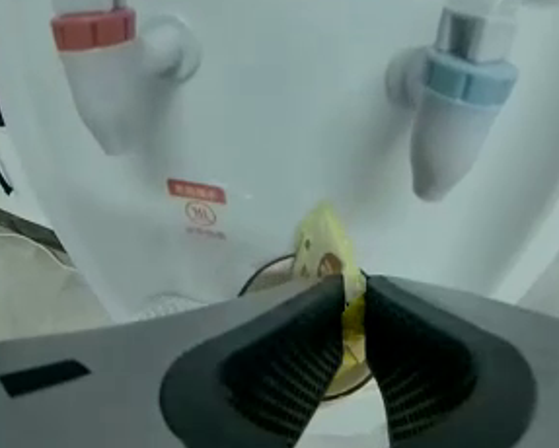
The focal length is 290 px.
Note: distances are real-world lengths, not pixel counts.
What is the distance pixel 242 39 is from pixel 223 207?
0.285 ft

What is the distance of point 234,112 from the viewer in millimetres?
123

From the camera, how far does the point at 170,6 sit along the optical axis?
9.6 cm

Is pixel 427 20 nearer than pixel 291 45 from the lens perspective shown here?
Yes

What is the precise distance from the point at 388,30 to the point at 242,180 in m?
0.096

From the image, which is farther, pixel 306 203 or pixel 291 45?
pixel 306 203

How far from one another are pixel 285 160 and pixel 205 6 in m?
0.074

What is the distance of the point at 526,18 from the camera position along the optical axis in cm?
6.2

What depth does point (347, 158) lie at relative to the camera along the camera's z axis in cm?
12.4

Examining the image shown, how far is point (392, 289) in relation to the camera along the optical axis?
0.098 m

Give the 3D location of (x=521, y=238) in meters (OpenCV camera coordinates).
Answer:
(0.117, 0.015, 0.120)

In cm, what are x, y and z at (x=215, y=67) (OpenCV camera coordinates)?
(-2.9, -6.2, 11.1)

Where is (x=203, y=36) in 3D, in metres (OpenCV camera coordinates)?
(-0.034, -0.072, 0.103)

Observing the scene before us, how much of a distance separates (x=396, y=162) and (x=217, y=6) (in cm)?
9.9

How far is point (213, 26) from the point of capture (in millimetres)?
99

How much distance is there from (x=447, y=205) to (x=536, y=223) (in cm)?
4.6

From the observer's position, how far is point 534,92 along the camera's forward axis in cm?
7.9

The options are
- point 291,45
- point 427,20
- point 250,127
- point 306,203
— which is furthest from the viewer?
point 306,203

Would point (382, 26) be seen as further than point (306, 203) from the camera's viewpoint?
No

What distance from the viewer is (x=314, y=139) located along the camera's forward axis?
122 millimetres

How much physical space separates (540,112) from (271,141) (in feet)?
0.387

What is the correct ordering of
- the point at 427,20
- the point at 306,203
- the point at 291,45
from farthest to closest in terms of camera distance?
the point at 306,203
the point at 291,45
the point at 427,20

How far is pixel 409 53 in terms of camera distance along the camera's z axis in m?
0.086
